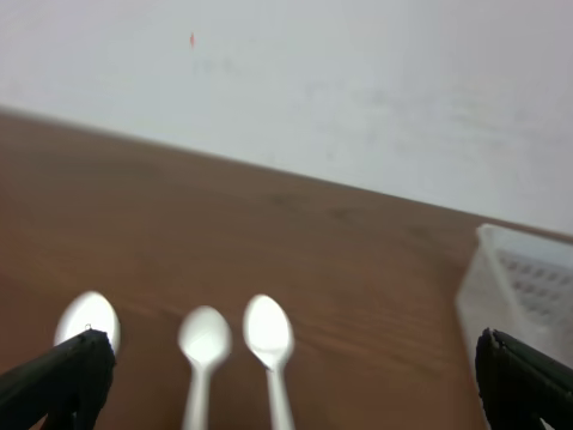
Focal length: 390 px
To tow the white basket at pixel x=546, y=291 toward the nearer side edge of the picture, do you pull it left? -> no
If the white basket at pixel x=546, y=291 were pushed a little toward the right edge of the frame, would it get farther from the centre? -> yes
